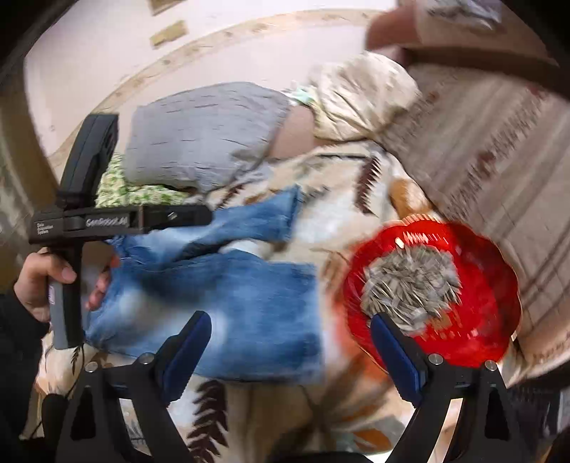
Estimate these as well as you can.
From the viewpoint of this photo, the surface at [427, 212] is 0.298m away.
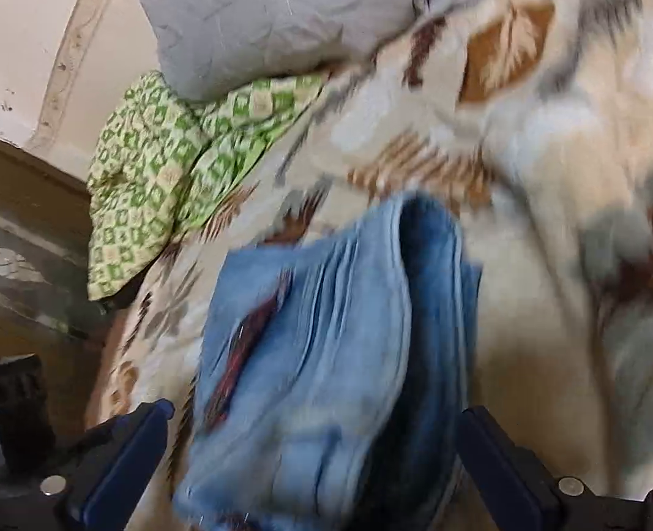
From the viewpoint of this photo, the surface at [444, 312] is 0.173m away.
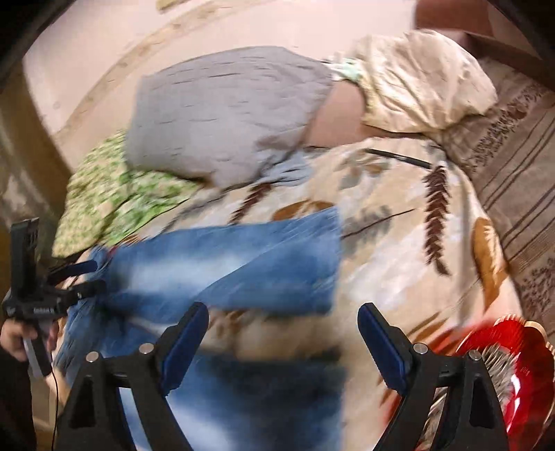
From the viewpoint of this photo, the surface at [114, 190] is 0.455m away.
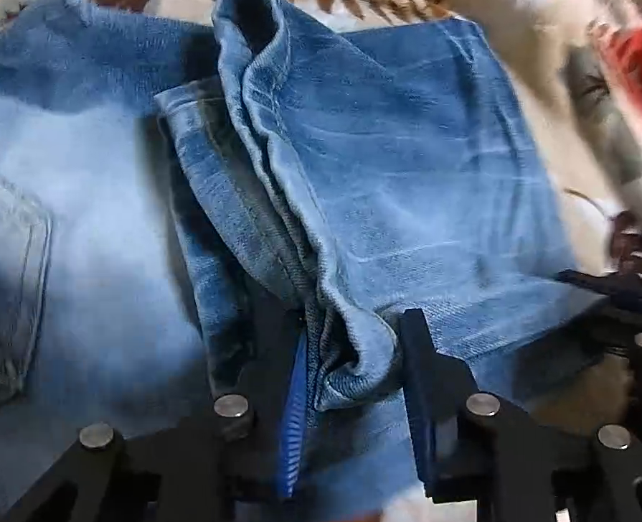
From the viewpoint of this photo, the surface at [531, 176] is 0.187m away.
